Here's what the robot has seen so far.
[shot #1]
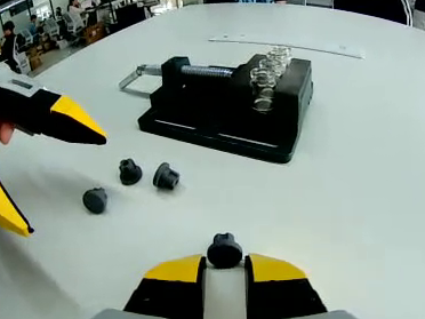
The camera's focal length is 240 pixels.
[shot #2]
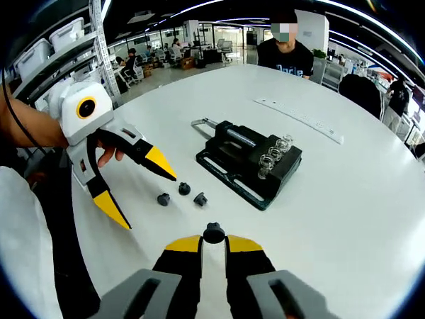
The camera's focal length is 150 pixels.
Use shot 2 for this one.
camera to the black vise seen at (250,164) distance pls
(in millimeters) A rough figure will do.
About 208 mm from the camera.
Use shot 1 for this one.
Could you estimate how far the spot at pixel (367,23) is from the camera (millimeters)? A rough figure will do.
Roughly 534 mm from the viewpoint.
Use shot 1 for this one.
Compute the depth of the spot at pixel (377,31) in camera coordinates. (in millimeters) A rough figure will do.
Around 469 mm.
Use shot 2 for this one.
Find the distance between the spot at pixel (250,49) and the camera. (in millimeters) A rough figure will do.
4467 mm, roughly.
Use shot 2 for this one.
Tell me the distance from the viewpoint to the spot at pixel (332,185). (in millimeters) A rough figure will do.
208 mm or so.
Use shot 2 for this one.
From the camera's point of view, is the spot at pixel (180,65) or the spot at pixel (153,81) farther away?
The spot at pixel (180,65) is the farther one.
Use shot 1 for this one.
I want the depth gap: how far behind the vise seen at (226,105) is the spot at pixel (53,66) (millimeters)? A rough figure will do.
Estimated 320 mm.
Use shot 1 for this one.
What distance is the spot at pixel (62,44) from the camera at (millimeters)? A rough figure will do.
Close to 3833 mm.
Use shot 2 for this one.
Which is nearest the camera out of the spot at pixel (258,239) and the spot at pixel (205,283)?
The spot at pixel (205,283) is the nearer one.
